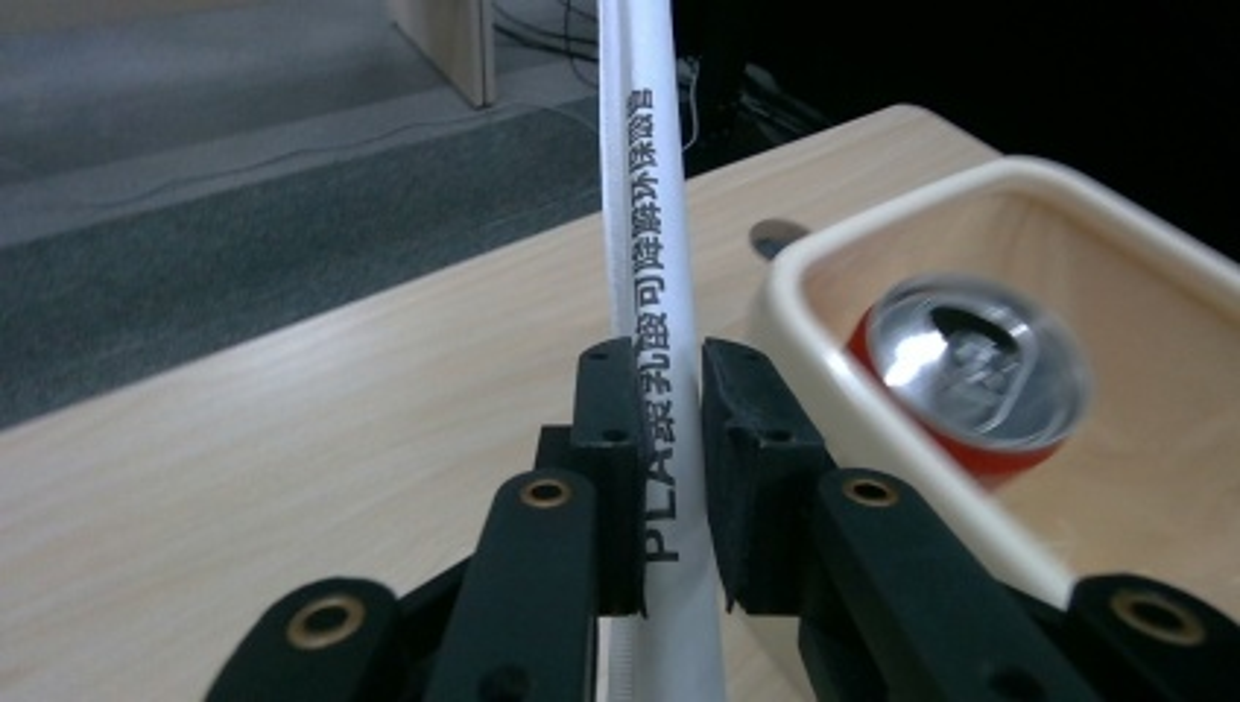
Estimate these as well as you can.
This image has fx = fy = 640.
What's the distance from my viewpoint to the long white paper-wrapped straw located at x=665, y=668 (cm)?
8.4 centimetres
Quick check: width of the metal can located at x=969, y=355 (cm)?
5.3 centimetres
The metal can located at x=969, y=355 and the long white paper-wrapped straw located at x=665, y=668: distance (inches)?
4.7 inches
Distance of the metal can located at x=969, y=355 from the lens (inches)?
6.3 inches
